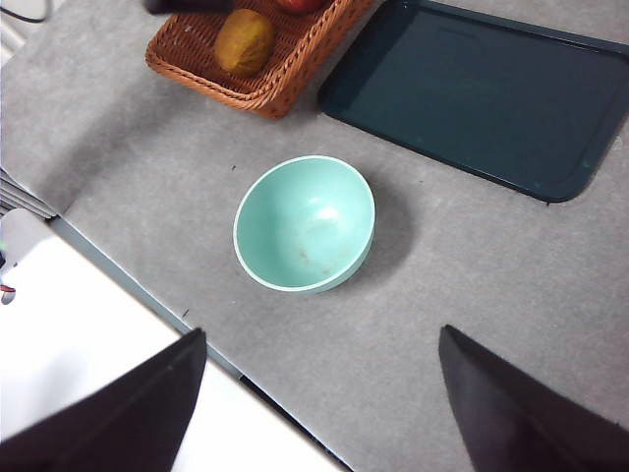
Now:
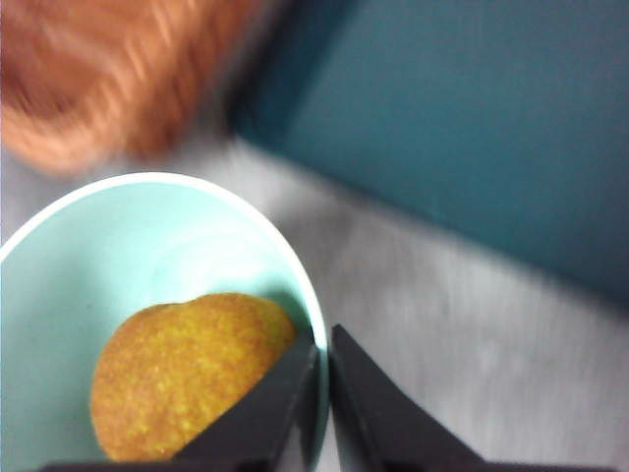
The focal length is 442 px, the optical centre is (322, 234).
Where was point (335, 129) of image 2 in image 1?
[374, 109]
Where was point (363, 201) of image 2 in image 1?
[385, 143]
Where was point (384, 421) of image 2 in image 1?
on the gripper
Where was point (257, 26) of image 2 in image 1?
[336, 56]
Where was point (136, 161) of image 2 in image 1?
[268, 120]
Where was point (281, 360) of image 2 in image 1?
on the gripper
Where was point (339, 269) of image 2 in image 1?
[370, 174]
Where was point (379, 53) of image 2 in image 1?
[400, 74]
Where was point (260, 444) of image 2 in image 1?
on the gripper
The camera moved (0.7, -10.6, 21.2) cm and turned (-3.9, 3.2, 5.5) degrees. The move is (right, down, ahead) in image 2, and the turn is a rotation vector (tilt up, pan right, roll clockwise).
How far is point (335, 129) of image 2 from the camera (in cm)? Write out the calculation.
Match in image 1: (374, 109)
Lens distortion: small
Corrected for the turn = (374, 109) rotated by (3.9, -3.2, -5.5) degrees = (336, 73)
Shift in y = 73 − 129 = -56 px
Pixels from centre = 73 − 234 = -161 px
Depth = (focal length × move down − pixels from centre × move ahead) ÷ shift = (442 × (-10.6) − (-161) × 21.2) ÷ (-56) = (-4685.2 − (-3413.2)) ÷ (-56) = -1272 ÷ (-56) = 22.7 cm
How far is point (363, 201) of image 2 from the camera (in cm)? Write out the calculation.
Match in image 1: (385, 143)
Lens distortion: small
Corrected for the turn = (385, 143) rotated by (3.9, -3.2, -5.5) degrees = (350, 107)
Shift in y = 107 − 201 = -94 px
Pixels from centre = 107 − 234 = -127 px
Depth = (focal length × move down − pixels from centre × move ahead) ÷ shift = (442 × (-10.6) − (-127) × 21.2) ÷ (-94) = (-4685.2 − (-2692.4)) ÷ (-94) = -1992.8 ÷ (-94) = 21.2 cm
